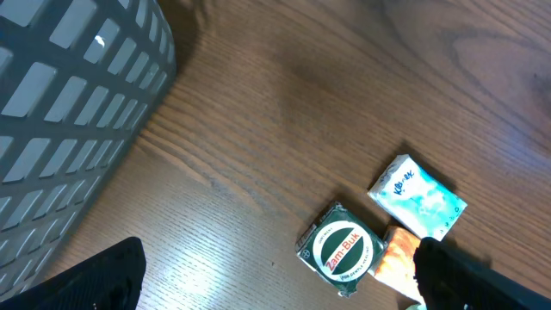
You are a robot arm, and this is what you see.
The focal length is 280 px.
**Is the green Zam-Buk tin @ 339,248's width under 10 centimeters?**
yep

**What's the range from the camera to the green Zam-Buk tin @ 339,248? Answer in a sentence.**
I'd say 26.0 centimeters.

